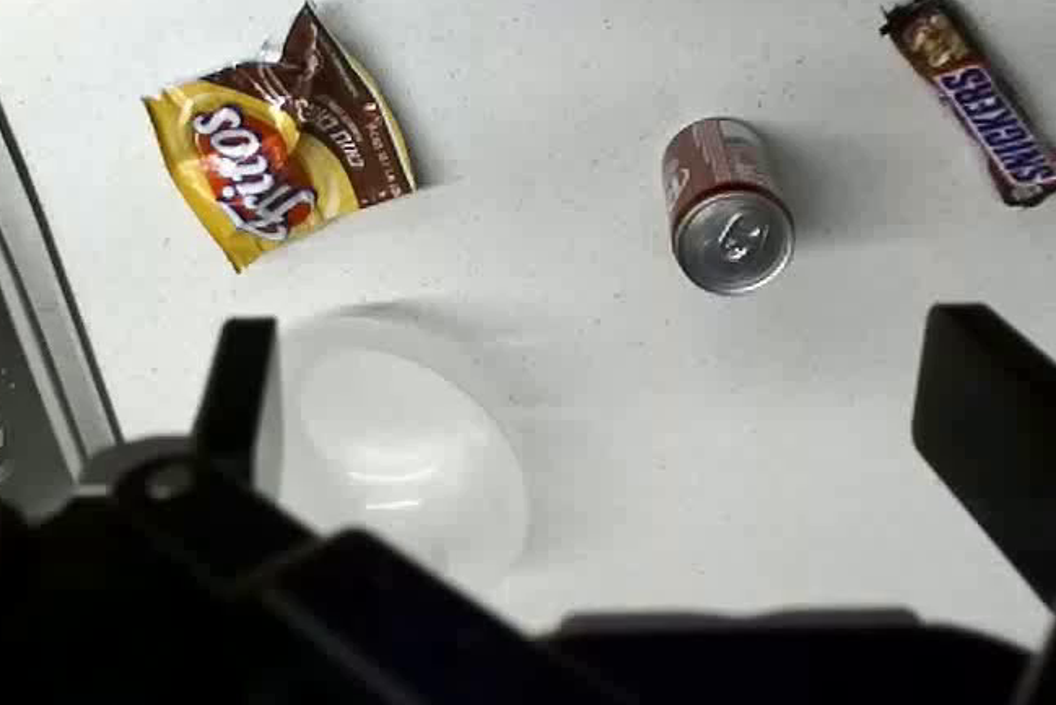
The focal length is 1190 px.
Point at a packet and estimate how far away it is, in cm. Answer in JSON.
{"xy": [282, 145], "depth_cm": 65.5}
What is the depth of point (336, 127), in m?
0.654
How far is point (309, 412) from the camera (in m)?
0.766
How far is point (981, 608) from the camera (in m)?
0.749
